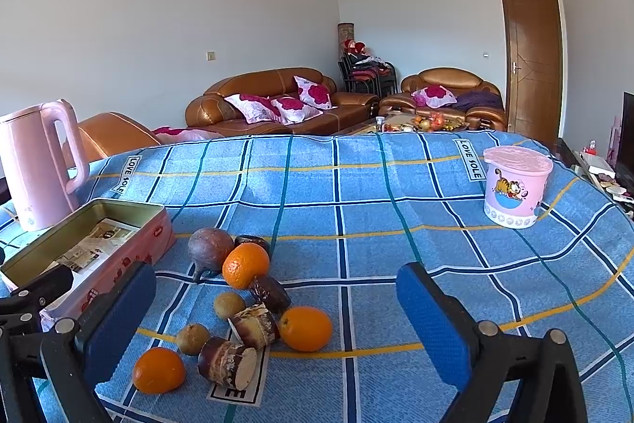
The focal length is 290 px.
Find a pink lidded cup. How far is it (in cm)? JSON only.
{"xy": [516, 191], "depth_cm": 25.8}
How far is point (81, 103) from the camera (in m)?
1.89
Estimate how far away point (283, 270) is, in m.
0.28
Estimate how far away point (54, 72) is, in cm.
166.4
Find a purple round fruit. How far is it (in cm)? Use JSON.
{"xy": [210, 248], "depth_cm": 26.7}
